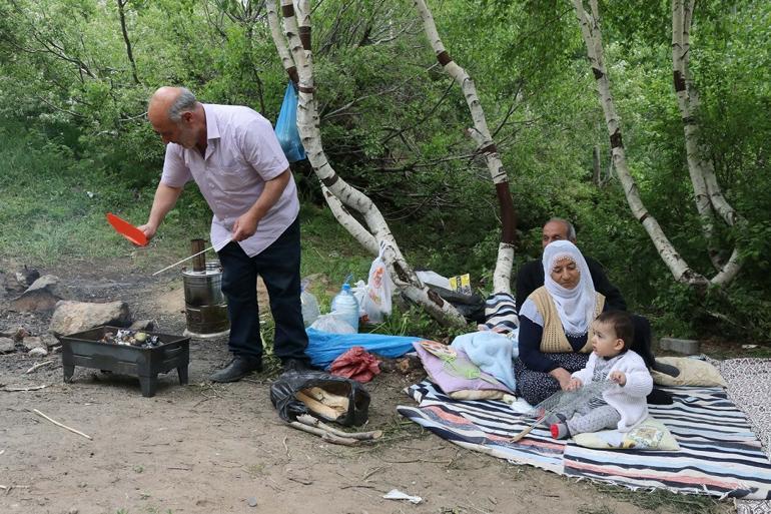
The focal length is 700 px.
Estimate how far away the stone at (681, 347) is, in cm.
591.0
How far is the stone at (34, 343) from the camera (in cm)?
516.8
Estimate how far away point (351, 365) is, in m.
4.816
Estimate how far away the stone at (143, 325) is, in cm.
537.1
